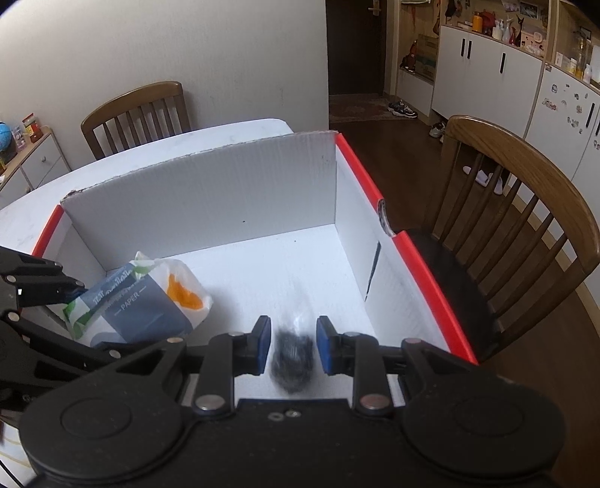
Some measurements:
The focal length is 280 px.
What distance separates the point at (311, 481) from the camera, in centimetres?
The camera is 3.5cm from the point at (311, 481).
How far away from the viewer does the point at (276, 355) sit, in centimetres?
20.0cm, roughly.
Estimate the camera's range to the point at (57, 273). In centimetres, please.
The camera is 15.0cm from the point at (57, 273).
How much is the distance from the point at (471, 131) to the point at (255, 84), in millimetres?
roughly 871mm
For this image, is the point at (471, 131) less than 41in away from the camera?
yes
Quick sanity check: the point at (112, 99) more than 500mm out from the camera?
yes
